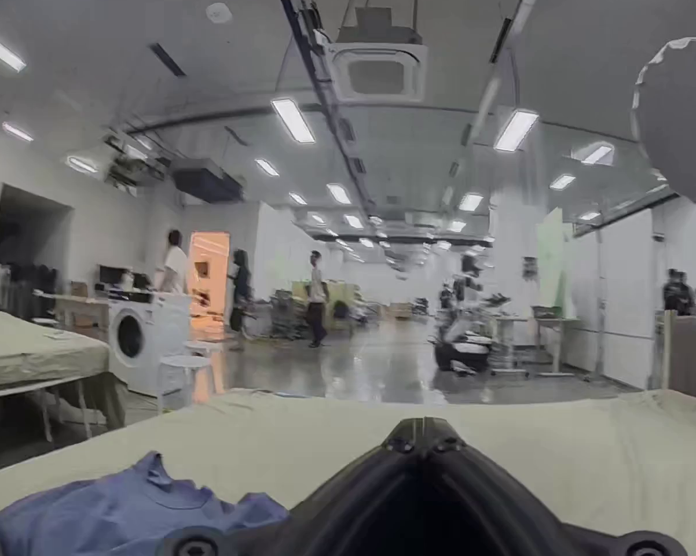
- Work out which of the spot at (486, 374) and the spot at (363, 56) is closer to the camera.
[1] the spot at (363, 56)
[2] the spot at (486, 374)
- 1
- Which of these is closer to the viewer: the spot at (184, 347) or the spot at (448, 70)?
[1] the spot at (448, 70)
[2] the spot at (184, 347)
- 2
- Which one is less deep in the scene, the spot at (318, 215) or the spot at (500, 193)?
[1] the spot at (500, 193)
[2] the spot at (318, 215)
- 1
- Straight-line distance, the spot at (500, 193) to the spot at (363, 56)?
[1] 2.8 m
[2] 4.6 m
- 2
